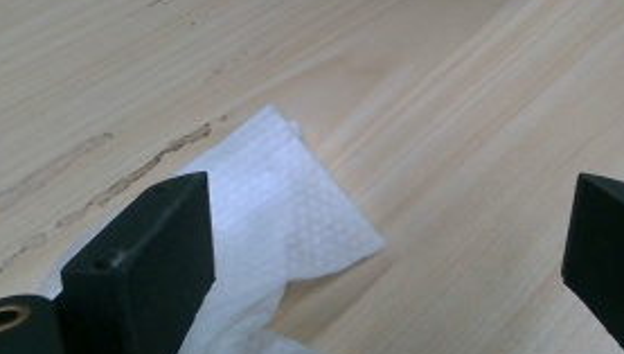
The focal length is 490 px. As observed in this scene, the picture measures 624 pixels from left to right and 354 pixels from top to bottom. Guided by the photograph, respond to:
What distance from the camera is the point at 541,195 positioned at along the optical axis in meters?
0.158

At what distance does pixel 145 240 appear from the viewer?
0.243 feet

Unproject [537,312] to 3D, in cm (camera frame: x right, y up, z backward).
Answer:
(6.6, -3.9, -13.8)

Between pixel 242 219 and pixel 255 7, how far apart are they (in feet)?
0.372

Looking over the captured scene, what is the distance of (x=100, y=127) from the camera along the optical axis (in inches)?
7.55

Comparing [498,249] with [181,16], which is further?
[181,16]

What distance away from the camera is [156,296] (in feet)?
0.251

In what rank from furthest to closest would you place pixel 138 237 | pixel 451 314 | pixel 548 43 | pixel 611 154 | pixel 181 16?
1. pixel 181 16
2. pixel 548 43
3. pixel 611 154
4. pixel 451 314
5. pixel 138 237

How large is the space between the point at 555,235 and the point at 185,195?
11.8 cm

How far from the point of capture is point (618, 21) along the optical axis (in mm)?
198

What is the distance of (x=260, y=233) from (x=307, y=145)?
0.043 m

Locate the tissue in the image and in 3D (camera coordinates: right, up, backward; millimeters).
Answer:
(287, 204), at (-7, -8, -153)

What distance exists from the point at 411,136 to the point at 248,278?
7.9 cm

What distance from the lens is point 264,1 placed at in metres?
0.223

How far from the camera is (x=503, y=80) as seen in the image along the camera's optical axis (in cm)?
18.7

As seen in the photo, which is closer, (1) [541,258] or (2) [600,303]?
(2) [600,303]

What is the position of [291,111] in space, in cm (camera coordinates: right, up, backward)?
(-0.7, 2.5, -18.6)

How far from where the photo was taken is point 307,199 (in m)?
0.154
